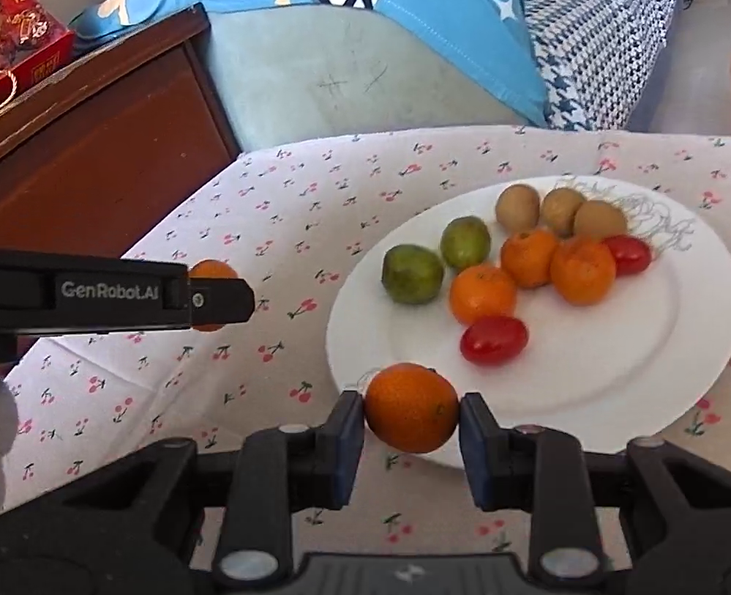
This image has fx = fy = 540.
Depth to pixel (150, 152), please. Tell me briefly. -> Roughly 47.8 cm.
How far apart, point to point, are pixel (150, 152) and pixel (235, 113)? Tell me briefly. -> Around 10.9 cm.
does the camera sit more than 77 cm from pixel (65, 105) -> Nope.
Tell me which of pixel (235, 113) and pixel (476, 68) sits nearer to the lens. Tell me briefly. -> Pixel (476, 68), by the look of it.
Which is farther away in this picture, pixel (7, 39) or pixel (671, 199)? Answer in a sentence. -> Pixel (7, 39) is further.
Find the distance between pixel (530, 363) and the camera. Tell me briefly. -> Looks like 23.1 cm.
